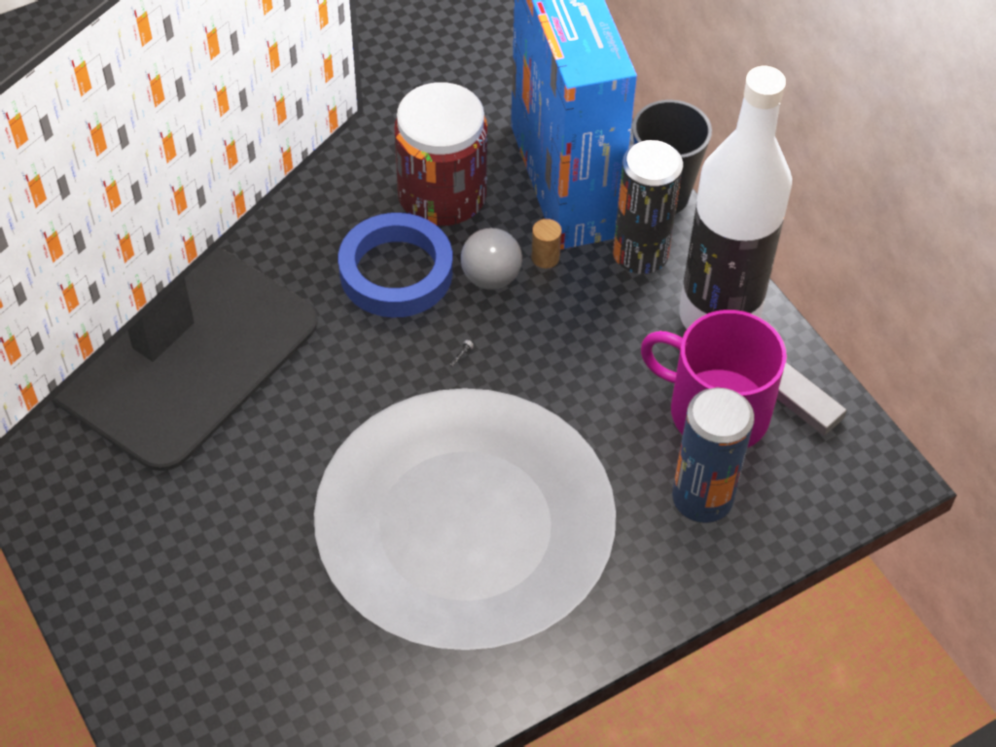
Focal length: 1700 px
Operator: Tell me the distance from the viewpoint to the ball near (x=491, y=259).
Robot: The camera sees the ball near (x=491, y=259) at a depth of 1.55 metres.
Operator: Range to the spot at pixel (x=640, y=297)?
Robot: The spot at pixel (x=640, y=297) is at a depth of 1.59 metres.
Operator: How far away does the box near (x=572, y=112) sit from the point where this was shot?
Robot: Along the camera's viewing axis, the box near (x=572, y=112) is 1.47 metres out.
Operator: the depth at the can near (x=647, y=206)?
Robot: The can near (x=647, y=206) is at a depth of 1.52 metres.
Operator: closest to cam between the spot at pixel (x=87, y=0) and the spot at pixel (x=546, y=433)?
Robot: Out of the spot at pixel (x=87, y=0) and the spot at pixel (x=546, y=433), closest to the camera is the spot at pixel (x=546, y=433).
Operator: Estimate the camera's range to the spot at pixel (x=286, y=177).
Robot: In camera coordinates, the spot at pixel (x=286, y=177) has a depth of 1.54 metres.
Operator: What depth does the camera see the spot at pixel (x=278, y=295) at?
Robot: The camera's distance to the spot at pixel (x=278, y=295) comes out to 1.57 metres.
